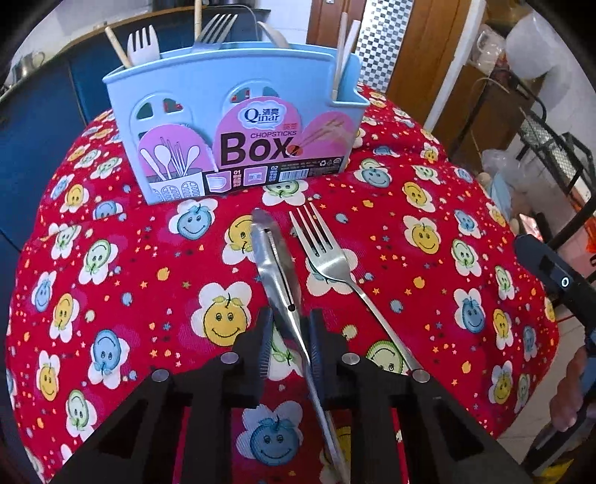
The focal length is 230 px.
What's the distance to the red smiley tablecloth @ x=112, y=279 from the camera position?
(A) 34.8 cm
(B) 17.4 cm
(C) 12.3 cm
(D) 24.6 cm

(C)

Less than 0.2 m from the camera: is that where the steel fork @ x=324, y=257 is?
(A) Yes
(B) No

(A)

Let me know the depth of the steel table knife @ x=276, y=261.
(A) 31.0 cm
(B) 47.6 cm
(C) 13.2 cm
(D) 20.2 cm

(C)

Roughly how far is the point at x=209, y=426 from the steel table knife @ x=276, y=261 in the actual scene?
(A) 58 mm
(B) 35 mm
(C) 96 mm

(C)

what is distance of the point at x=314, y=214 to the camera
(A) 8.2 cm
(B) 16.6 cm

(B)

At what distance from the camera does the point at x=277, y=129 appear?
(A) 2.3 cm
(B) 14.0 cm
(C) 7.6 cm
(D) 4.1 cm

(B)

